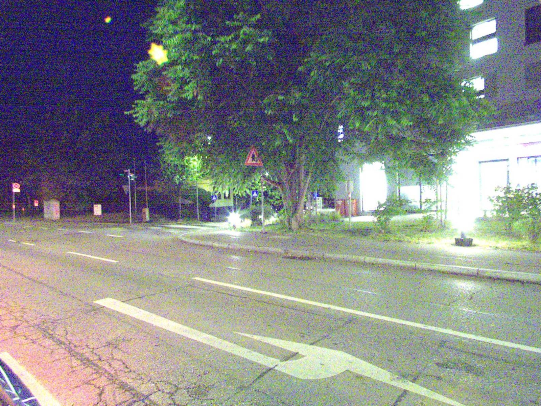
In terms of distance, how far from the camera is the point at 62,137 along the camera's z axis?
28719 mm

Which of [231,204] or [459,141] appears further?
[231,204]

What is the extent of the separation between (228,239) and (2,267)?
6.10m

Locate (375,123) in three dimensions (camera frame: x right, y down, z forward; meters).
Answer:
(2.60, -1.90, 8.33)

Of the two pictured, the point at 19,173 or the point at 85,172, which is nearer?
the point at 85,172

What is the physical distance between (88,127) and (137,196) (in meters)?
14.4

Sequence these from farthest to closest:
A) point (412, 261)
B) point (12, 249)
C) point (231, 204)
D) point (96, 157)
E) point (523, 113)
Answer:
point (231, 204) → point (96, 157) → point (523, 113) → point (12, 249) → point (412, 261)

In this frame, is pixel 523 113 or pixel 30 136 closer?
pixel 523 113

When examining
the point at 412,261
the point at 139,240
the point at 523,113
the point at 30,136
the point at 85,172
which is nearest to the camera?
the point at 412,261

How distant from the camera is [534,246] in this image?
7.96 metres

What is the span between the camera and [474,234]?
10.3 metres

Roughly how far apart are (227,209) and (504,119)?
3560cm

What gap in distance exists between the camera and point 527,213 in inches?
387

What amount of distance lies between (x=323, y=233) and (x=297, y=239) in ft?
4.66

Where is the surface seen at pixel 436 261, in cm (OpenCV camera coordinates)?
(344, 118, 704)

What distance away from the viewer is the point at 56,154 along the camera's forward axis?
104 feet

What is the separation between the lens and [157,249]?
34.3 ft

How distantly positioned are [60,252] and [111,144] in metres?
24.3

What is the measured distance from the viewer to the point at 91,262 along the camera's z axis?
8234 mm

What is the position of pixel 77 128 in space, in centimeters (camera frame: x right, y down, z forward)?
(-1699, -639, 2964)

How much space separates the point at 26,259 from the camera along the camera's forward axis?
889cm

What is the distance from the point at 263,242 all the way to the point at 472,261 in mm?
5586

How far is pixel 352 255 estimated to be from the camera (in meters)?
8.03
